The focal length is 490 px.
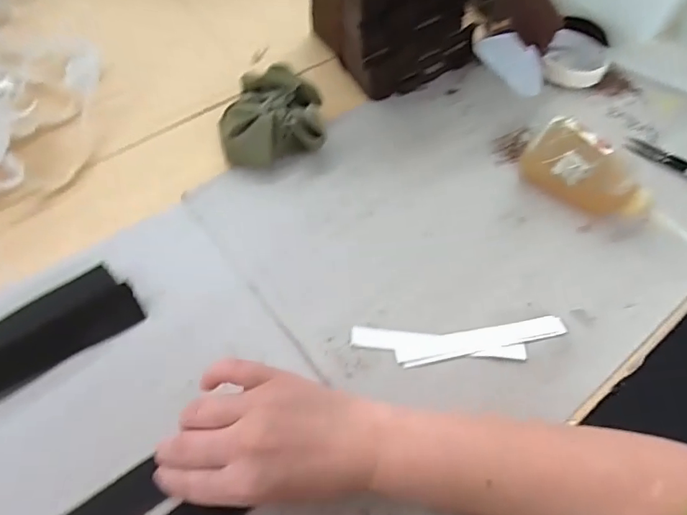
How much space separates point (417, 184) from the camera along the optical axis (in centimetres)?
49.8

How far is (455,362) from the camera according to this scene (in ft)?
1.316

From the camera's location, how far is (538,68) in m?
0.550

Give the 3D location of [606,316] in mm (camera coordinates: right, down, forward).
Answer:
(227, 51, 426)

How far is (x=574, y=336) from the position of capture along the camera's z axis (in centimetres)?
41.5

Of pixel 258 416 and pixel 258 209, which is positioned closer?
pixel 258 416

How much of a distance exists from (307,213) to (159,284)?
0.146 m

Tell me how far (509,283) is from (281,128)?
26.2 centimetres

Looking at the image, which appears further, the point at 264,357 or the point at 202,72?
the point at 202,72

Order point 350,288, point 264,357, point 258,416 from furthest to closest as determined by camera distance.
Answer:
point 350,288, point 264,357, point 258,416

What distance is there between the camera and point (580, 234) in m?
0.479

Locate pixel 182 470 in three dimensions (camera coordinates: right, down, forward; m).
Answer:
(-0.097, 0.128, 0.298)

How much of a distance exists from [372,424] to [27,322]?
0.277 meters

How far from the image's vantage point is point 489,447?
293 millimetres

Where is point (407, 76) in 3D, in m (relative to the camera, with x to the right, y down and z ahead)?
(0.072, -0.204, 0.559)

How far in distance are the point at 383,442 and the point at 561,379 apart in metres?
0.176

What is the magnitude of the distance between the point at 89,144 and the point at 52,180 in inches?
2.17

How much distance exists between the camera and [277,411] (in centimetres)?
29.8

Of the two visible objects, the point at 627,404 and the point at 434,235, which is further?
the point at 627,404

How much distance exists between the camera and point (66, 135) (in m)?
0.484

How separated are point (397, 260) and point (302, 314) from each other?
0.102 m

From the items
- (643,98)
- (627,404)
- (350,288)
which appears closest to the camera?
(350,288)

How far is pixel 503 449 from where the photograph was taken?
29.3cm
